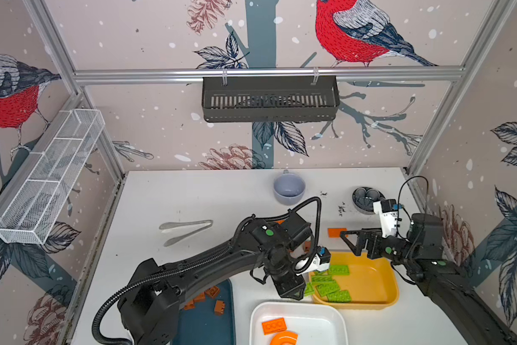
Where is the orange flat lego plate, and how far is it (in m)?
(277, 324), 0.844 m
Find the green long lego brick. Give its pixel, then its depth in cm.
(344, 295), 89.8 cm
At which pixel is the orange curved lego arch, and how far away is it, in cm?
(288, 338), 82.8 cm
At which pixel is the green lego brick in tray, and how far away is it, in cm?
(324, 290), 90.4 cm
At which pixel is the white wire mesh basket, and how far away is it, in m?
(48, 188), 0.776 m
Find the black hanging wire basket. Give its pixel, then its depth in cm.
(234, 99), 110.4 cm
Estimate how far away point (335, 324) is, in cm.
83.3
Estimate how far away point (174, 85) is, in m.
1.02
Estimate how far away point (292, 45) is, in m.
0.93
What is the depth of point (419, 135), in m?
1.17
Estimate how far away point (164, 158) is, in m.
1.25
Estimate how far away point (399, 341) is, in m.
0.83
